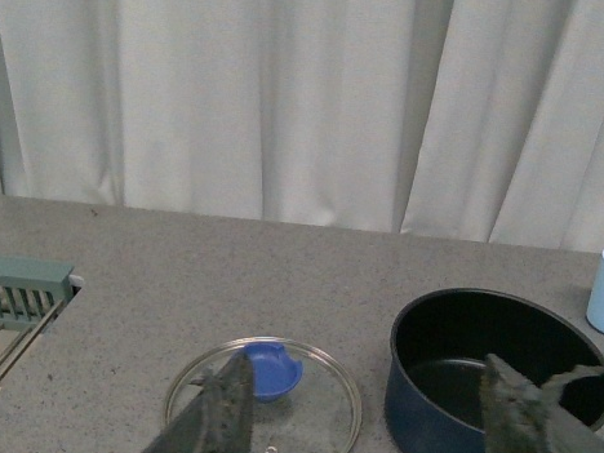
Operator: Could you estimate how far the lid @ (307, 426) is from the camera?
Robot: Roughly 0.434 m from the viewpoint.
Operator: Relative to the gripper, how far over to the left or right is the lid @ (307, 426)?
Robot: I'd say 0.015 m left.
